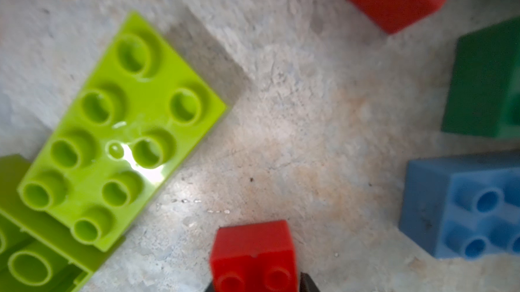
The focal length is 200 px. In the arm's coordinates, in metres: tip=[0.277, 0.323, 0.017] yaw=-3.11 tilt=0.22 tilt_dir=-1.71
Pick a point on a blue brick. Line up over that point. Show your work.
Blue brick: pixel (478, 204)
Where the gripper would land: (260, 281)
Offset right in the image ≈ 0.074 m
Offset up in the image ≈ 0.045 m
Image right, in the arm's axes = (cos(yaw), sin(yaw)) = (cos(-3.11), sin(-3.11)) = (-1.000, -0.032)
Image up, in the arm's axes = (-sin(yaw), cos(yaw)) = (0.032, -1.000)
Move = offset right × image right + offset up × image up = 0.074 × (-1.000, -0.032) + 0.045 × (0.032, -1.000) = (-0.073, -0.047) m
Target = tip + move = (0.277, 0.323) + (-0.073, -0.047) = (0.204, 0.276) m
Distance to move = √((-0.073)² + (-0.047)²) = 0.087 m
Already lined up (within 0.02 m)? 0.087 ≥ 0.02, so no
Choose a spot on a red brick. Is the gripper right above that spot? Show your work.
Red brick: pixel (252, 252)
Where the gripper would land: (260, 281)
Offset right in the image ≈ -0.004 m
Offset up in the image ≈ 0.028 m
Image right, in the arm's axes = (cos(yaw), sin(yaw)) = (cos(-3.11), sin(-3.11)) = (-1.000, -0.032)
Image up, in the arm's axes = (-sin(yaw), cos(yaw)) = (0.032, -1.000)
Move = offset right × image right + offset up × image up = -0.004 × (-1.000, -0.032) + 0.028 × (0.032, -1.000) = (0.005, -0.028) m
Target = tip + move = (0.277, 0.323) + (0.005, -0.028) = (0.282, 0.295) m
Distance to move = √(0.005² + (-0.028)²) = 0.028 m
Lined up (within 0.02 m)? 0.028 ≥ 0.02, so no
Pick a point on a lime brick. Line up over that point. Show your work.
Lime brick: pixel (120, 131)
Where the gripper would land: (260, 281)
Offset right in the image ≈ -0.043 m
Offset up in the image ≈ 0.068 m
Image right, in the arm's axes = (cos(yaw), sin(yaw)) = (cos(-3.11), sin(-3.11)) = (-1.000, -0.032)
Image up, in the arm's axes = (-sin(yaw), cos(yaw)) = (0.032, -1.000)
Move = offset right × image right + offset up × image up = -0.043 × (-1.000, -0.032) + 0.068 × (0.032, -1.000) = (0.045, -0.067) m
Target = tip + move = (0.277, 0.323) + (0.045, -0.067) = (0.322, 0.256) m
Distance to move = √(0.045² + (-0.067)²) = 0.081 m
Already lined up (within 0.02 m)? 0.081 ≥ 0.02, so no
